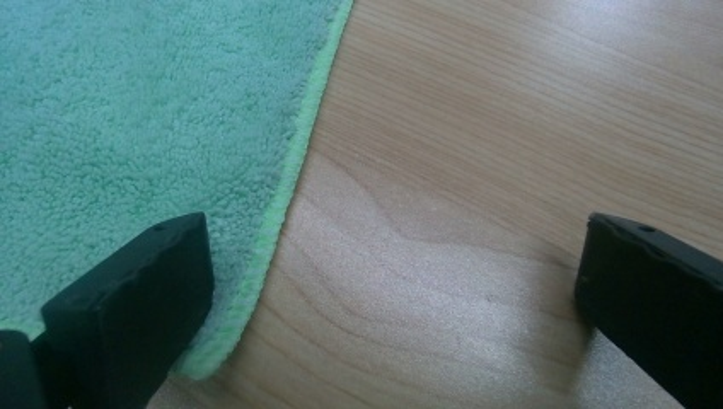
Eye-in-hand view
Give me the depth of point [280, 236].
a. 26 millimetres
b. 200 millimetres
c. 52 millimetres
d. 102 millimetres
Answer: d
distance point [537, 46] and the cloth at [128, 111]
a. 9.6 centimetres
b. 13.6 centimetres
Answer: b
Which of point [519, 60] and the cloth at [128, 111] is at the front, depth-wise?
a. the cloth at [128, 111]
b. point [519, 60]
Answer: a
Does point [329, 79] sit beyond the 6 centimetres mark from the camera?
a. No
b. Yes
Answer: b
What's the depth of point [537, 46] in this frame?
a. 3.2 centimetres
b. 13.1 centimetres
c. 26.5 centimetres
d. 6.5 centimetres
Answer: b
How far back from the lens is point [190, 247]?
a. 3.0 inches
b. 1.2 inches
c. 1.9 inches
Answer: a
